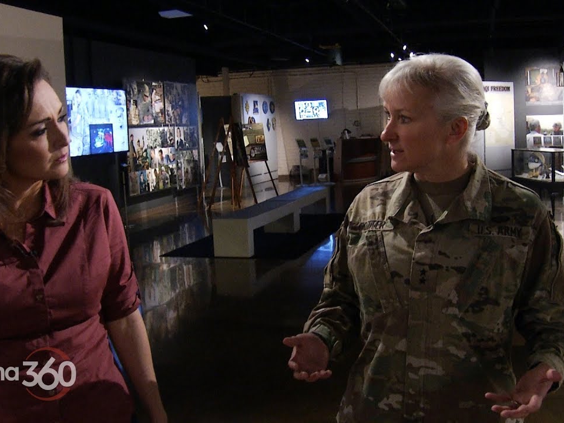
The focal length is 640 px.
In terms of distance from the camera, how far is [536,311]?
1568mm

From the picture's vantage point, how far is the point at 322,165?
70.4 ft

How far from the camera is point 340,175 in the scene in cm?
1887

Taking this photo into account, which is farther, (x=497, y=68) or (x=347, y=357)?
(x=497, y=68)

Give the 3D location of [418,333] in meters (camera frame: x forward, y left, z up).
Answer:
(1.56, -0.34, -0.30)

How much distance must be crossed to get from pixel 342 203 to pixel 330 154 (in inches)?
282

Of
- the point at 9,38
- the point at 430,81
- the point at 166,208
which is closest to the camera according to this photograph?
the point at 430,81

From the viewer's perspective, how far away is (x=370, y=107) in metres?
22.3

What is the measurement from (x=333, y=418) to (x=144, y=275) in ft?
14.6

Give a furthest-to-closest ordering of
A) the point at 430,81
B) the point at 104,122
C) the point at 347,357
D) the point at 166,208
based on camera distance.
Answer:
the point at 166,208
the point at 104,122
the point at 347,357
the point at 430,81

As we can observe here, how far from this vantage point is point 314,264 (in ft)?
26.1

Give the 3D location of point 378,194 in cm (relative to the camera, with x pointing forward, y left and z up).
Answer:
(174, -26, 5)

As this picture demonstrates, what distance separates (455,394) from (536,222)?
1.53 ft

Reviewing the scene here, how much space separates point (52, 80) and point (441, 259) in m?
2.11

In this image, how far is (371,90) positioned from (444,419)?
21338mm

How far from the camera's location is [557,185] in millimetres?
10019

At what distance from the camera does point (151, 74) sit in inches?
549

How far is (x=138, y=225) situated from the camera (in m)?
11.7

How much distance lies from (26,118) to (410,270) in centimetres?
98

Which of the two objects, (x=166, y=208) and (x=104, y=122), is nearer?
(x=104, y=122)

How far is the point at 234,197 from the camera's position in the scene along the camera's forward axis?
1367cm

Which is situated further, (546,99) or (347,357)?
(546,99)

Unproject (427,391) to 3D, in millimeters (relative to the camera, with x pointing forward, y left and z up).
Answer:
(1558, -356, -441)
